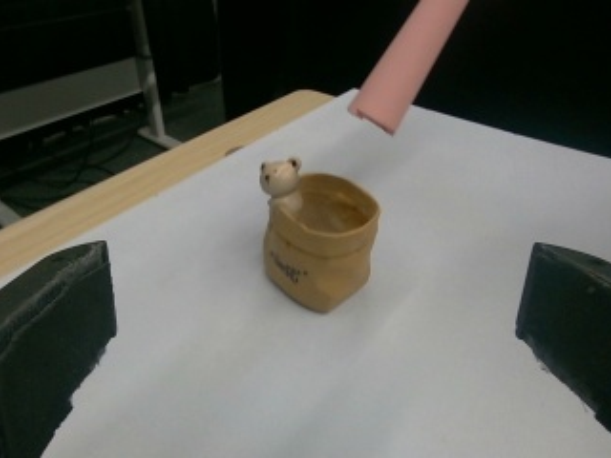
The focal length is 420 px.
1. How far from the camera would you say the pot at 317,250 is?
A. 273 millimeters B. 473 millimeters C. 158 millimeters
A
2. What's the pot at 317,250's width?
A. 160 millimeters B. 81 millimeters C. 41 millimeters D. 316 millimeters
B
